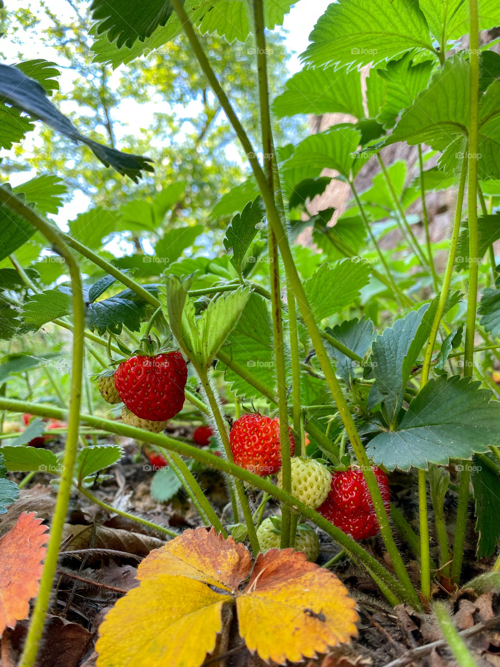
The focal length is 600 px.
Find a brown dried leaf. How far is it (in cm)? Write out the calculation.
Location: (200, 559)
Endpoints: (145, 558), (250, 561)
Span in pixels = √((250 − 145)² + (561 − 558)²) = 105 px
Physical span ≈ 3.0 cm
Depth = focal length × physical span ÷ span in pixels = 600 × 3.0 ÷ 105 = 17.1 cm
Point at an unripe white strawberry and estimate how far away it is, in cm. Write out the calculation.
Location: (301, 538)
Endpoints: (257, 529), (319, 546)
Span in pixels = √((319 − 257)² + (546 − 529)²) = 64 px
Physical span ≈ 2.1 cm
Depth = focal length × physical span ÷ span in pixels = 600 × 2.1 ÷ 64 = 19.7 cm
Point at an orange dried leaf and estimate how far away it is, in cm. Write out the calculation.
Location: (293, 607)
Endpoints: (244, 592), (356, 629)
Span in pixels = √((356 − 244)² + (629 − 592)²) = 118 px
Physical span ≈ 2.9 cm
Depth = focal length × physical span ÷ span in pixels = 600 × 2.9 ÷ 118 = 14.7 cm
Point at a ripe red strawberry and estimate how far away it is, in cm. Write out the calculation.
Location: (354, 503)
Endpoints: (348, 534), (361, 470)
Span in pixels = √((361 − 348)² + (534 − 470)²) = 65 px
Physical span ≈ 2.1 cm
Depth = focal length × physical span ÷ span in pixels = 600 × 2.1 ÷ 65 = 19.4 cm
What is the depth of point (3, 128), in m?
0.21
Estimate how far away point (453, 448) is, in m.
0.17
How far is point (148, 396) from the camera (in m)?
0.18
